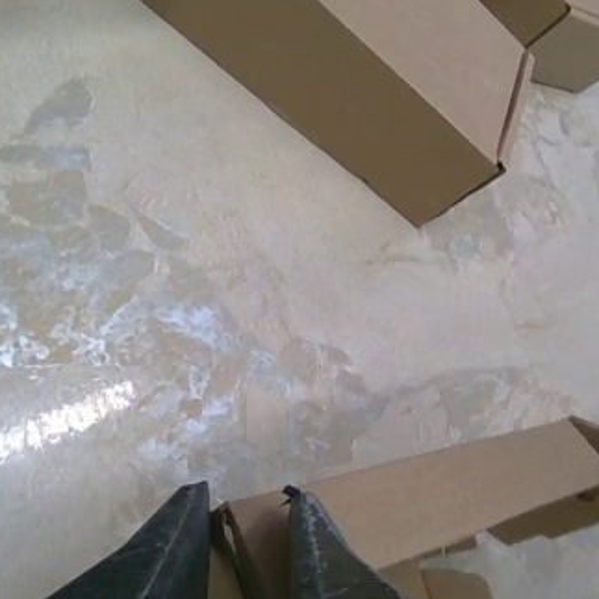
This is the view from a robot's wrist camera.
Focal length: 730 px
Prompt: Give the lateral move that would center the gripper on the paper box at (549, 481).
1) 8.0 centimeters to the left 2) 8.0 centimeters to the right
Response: 2)

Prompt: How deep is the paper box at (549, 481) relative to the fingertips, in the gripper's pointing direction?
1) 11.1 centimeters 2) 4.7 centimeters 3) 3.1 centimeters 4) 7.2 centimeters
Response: 3)

